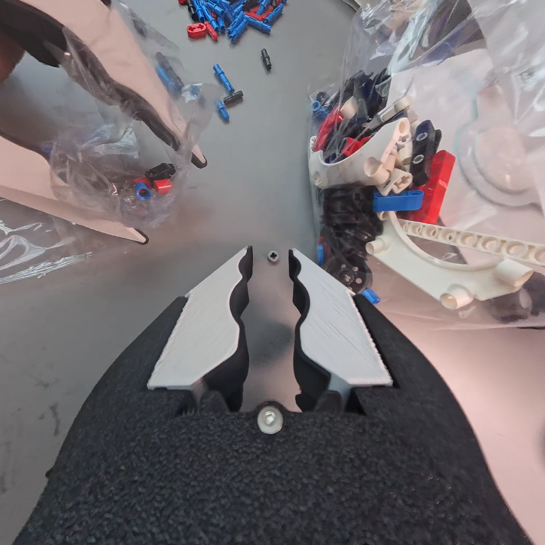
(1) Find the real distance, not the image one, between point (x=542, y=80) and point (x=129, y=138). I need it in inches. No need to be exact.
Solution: About 7 in apart.
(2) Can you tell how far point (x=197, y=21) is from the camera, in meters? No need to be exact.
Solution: Approximately 0.19 m.
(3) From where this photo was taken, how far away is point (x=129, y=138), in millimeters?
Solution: I'd estimate 108 mm.
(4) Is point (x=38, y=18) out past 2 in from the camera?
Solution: yes
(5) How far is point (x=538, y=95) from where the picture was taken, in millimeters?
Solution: The camera is 98 mm from point (x=538, y=95).
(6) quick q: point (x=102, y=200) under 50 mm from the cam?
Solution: no
